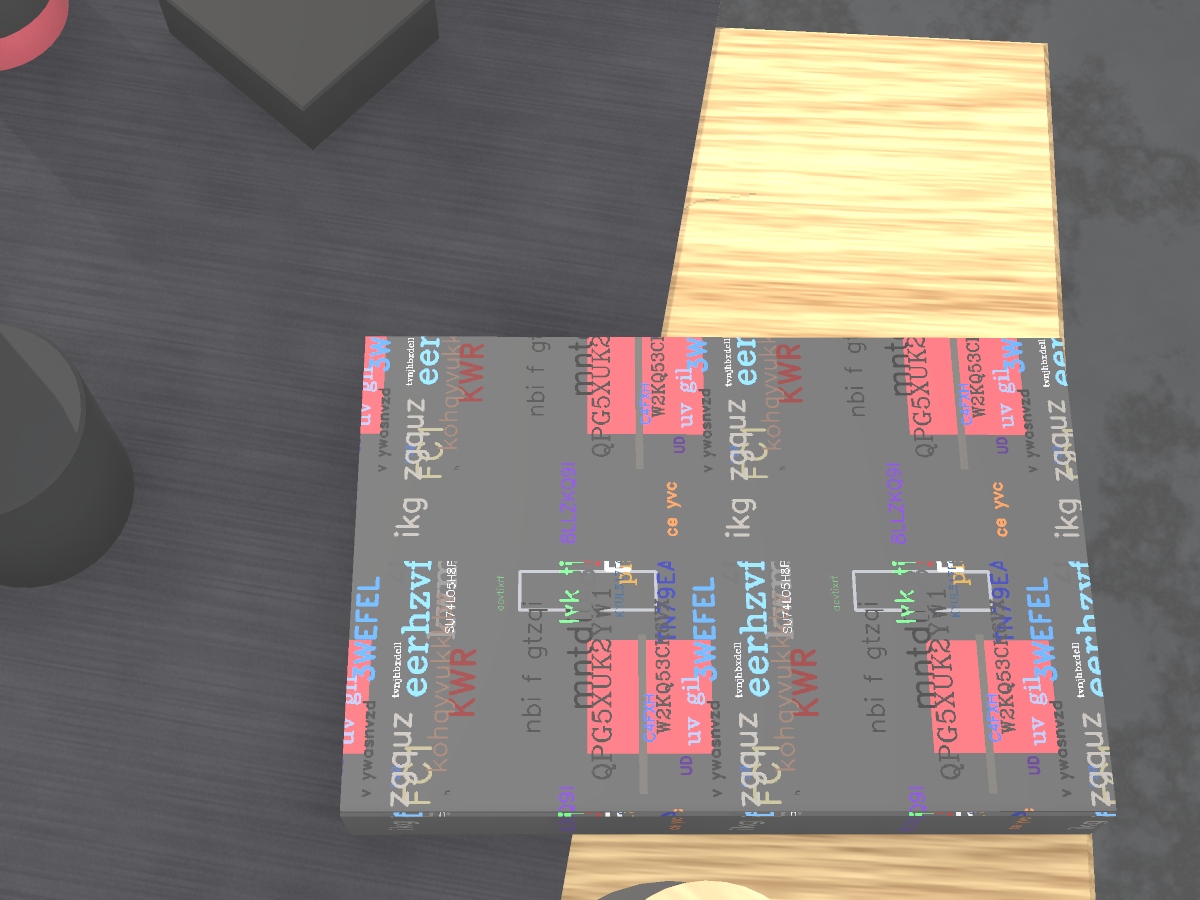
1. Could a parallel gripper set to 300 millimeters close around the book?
yes
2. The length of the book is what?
Physically, the book is about 193 millimeters in length.
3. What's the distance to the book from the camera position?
Measured from the camera, the book is 463 millimeters away.
